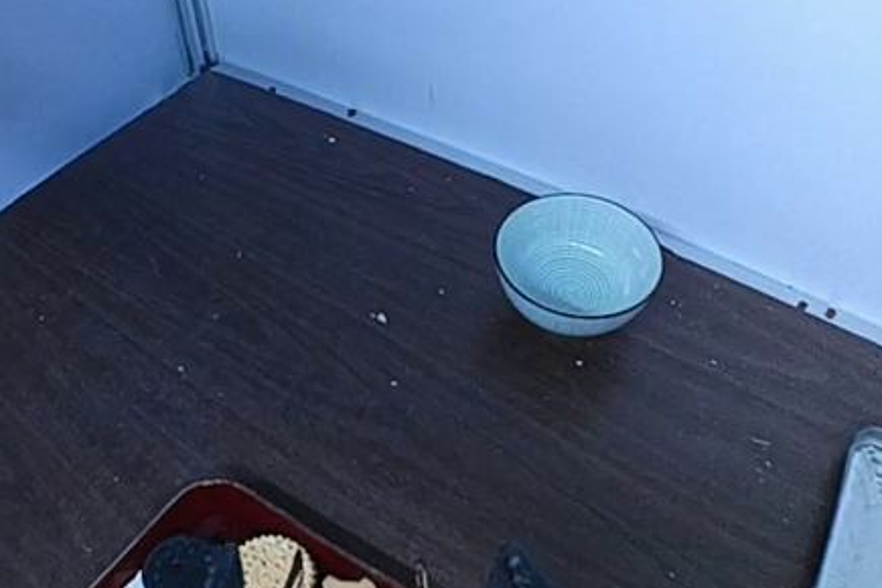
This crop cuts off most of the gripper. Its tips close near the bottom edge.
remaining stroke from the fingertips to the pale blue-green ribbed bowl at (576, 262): 14 inches.
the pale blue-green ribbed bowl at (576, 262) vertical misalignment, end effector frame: Down by 5 inches.
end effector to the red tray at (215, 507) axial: 8 inches.
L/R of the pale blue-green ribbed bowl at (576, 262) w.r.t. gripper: Right.
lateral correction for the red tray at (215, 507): Left.
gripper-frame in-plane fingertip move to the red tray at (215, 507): Left by 3 inches and down by 8 inches.
